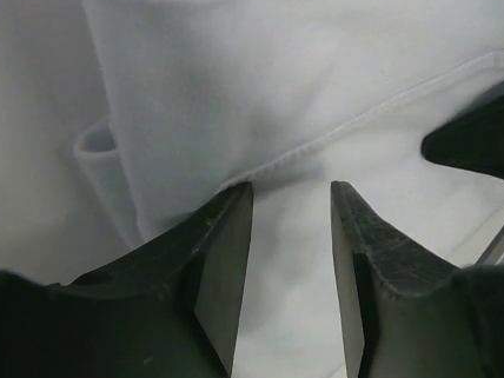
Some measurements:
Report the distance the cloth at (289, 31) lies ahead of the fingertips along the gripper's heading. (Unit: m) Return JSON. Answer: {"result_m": 0.025}
